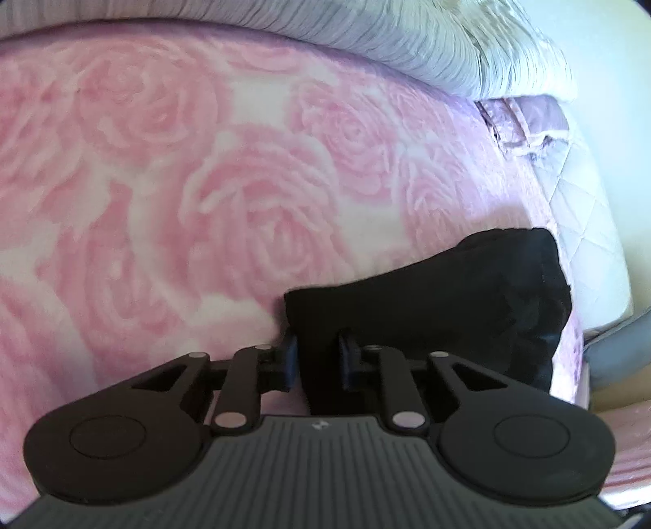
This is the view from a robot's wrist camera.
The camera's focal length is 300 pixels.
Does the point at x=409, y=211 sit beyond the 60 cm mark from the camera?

no

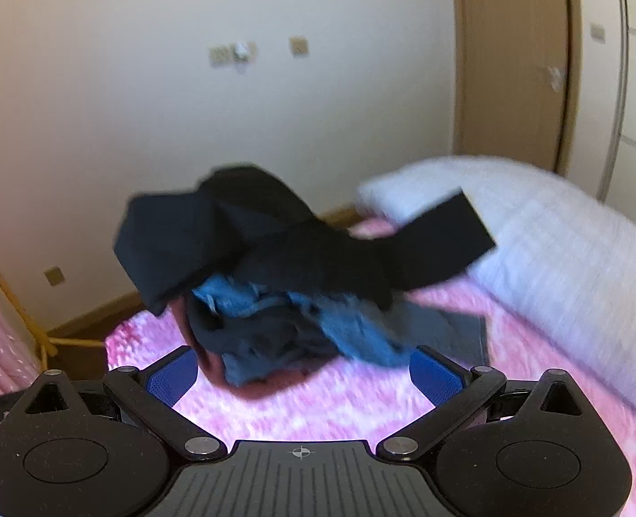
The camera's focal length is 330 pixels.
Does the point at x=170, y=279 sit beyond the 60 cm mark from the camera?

no

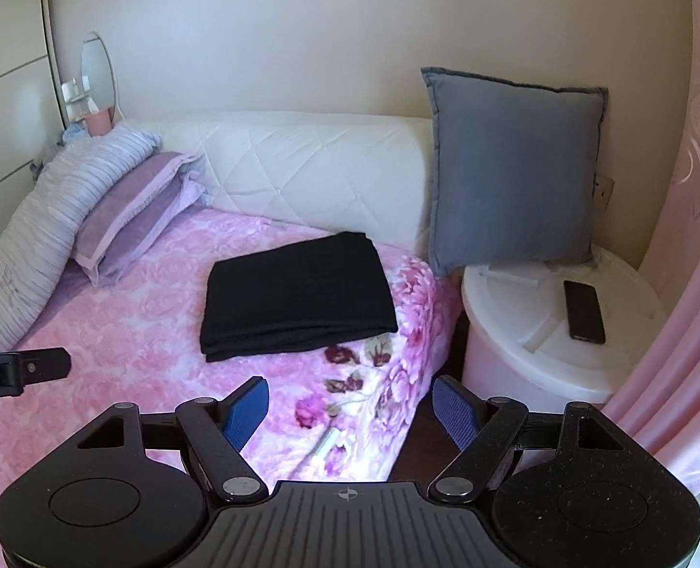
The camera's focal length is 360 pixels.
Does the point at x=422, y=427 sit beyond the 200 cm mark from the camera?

no

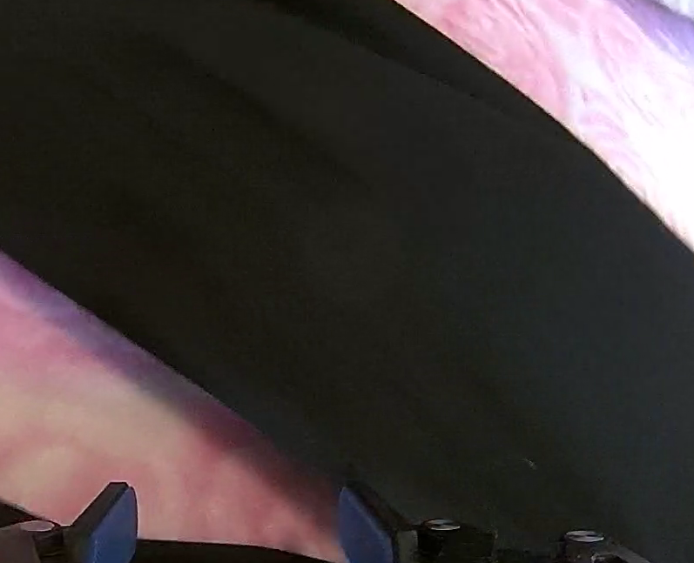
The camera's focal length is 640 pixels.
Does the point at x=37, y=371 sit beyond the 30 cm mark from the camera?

no

